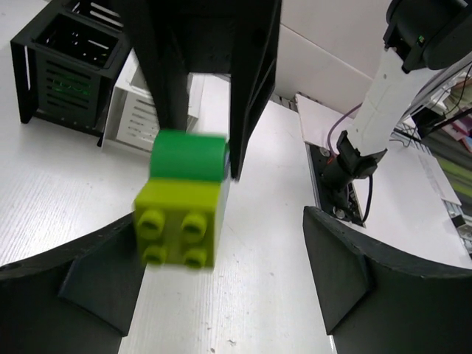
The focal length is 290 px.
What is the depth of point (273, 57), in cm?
17.2
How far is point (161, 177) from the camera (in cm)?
12.3
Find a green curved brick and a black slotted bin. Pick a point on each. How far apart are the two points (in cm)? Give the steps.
Green curved brick: pixel (182, 155), depth: about 12.2 cm
Black slotted bin: pixel (61, 57), depth: about 32.8 cm
Offset across the image: about 22.2 cm
Depth offset = 32.8 - 12.2 = 20.6 cm
Distance = sqrt(offset across the image^2 + depth offset^2) = sqrt(22.2^2 + 20.6^2) = 30.3 cm
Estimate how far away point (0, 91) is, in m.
0.410
